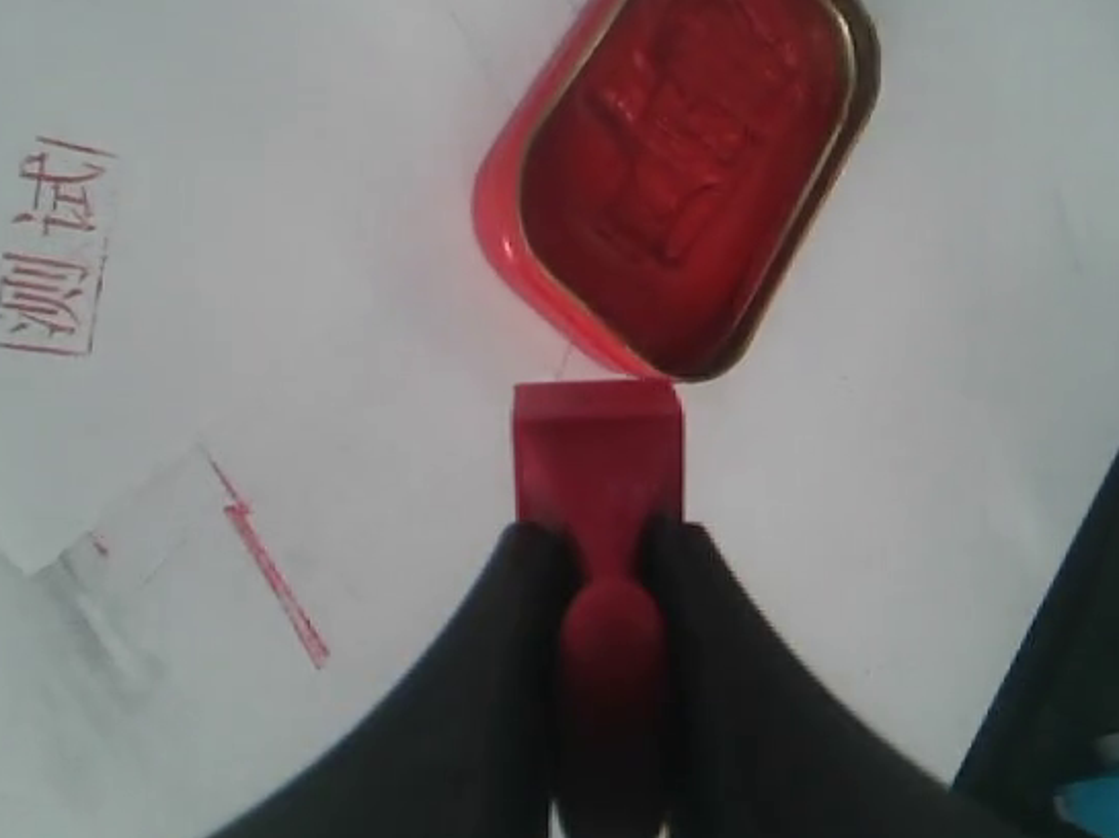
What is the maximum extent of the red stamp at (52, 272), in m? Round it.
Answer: around 0.04 meters
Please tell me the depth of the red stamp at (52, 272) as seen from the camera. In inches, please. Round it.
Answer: 7 inches from the camera.
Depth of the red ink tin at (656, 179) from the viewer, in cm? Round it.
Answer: 26 centimeters, roughly.
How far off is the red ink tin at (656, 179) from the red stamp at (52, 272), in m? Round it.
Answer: The distance is about 0.14 meters.
